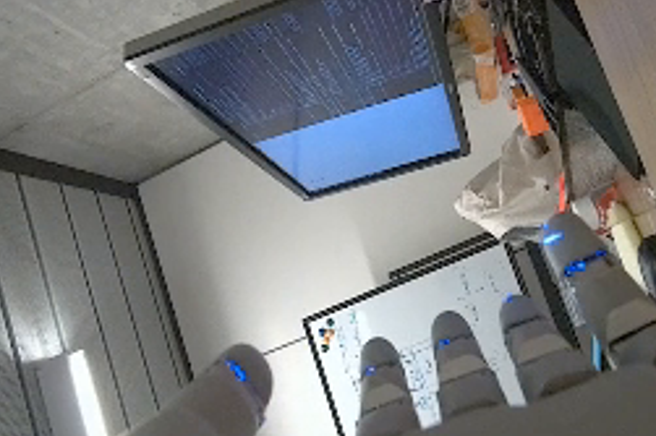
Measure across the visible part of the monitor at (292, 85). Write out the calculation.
Real size ≈ 35.9 cm
Edges: (198, 113), (446, 42)
Size in pixels = sqrt((446 - 198)^2 + (113 - 42)^2) = 258 px
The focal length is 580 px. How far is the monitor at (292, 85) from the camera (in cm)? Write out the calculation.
Distance from the camera = focal length * real size / size in pixels = 580 * 35.9 / 258 = 80.7 cm
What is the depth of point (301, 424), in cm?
237.5
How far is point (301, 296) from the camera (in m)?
2.510
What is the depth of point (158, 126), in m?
2.229
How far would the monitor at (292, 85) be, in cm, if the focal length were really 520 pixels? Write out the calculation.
Distance from the camera = focal length * real size / size in pixels = 520 * 35.9 / 258 = 72.4 cm
